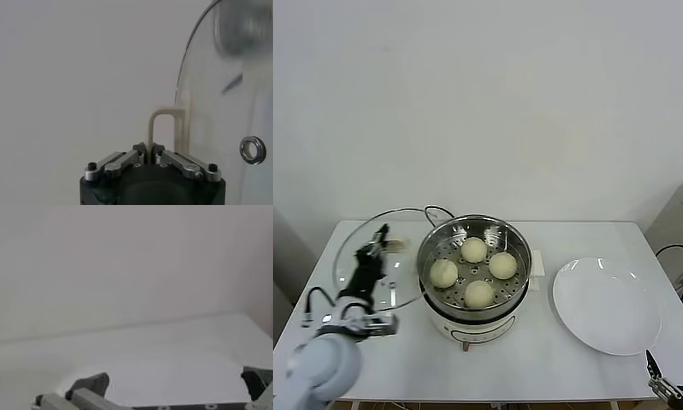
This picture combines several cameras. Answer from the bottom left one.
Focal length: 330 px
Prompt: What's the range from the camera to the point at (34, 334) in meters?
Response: 0.815 meters.

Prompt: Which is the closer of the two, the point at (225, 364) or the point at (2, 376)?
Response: The point at (225, 364).

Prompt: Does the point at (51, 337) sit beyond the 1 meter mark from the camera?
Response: Nope.

